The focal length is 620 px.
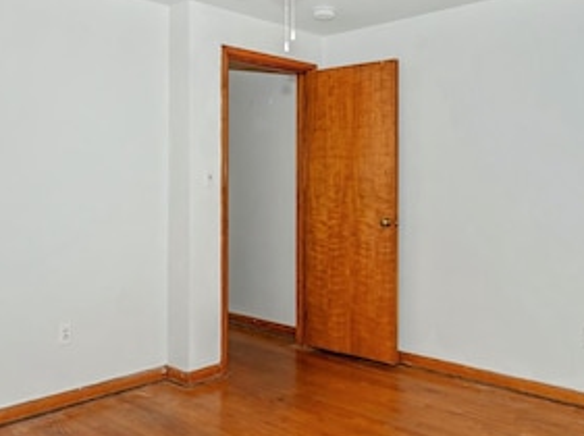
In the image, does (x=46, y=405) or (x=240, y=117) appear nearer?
(x=46, y=405)

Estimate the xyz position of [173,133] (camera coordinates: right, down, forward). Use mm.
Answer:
(-742, -540, 4000)

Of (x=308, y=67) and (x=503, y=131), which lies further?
(x=308, y=67)

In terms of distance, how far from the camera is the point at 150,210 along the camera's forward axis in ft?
13.1

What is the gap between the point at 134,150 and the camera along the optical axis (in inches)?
153

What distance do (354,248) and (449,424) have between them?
4.93 ft

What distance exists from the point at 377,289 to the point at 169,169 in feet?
5.28

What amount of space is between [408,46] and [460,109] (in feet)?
2.00

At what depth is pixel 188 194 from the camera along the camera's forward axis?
12.8 ft

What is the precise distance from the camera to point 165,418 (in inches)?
133

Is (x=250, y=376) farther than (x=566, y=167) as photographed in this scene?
Yes

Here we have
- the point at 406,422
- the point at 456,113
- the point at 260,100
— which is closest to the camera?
the point at 406,422

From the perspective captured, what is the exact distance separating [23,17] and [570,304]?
338cm

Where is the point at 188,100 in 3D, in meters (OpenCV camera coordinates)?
(-0.63, -0.73, 3.88)

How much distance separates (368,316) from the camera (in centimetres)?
432

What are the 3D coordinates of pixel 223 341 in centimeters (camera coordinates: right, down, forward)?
(-44, 80, 413)

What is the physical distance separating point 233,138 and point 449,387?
9.64 feet

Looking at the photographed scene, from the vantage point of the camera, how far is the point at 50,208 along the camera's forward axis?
139 inches

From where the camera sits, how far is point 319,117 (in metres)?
4.59

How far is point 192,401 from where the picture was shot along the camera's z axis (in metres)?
3.64

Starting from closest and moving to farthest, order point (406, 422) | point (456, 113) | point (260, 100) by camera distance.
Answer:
point (406, 422), point (456, 113), point (260, 100)

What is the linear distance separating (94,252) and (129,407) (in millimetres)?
911

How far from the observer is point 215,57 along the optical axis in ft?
13.1
